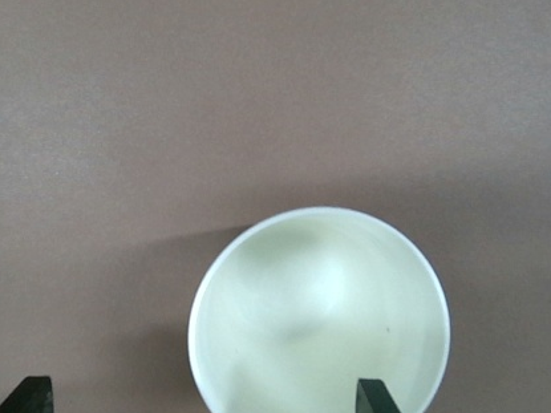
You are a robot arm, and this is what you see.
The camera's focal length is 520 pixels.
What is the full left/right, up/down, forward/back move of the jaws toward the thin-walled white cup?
48 millimeters to the right, 18 millimeters up, 67 millimeters forward
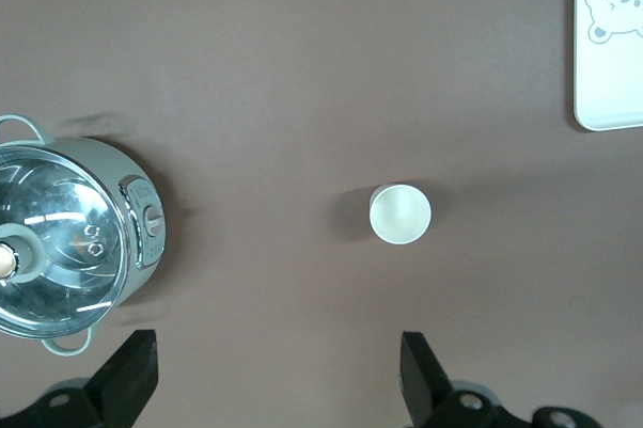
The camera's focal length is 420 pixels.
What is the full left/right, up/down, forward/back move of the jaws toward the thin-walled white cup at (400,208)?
139 millimeters to the right, 13 millimeters up, 399 millimeters forward
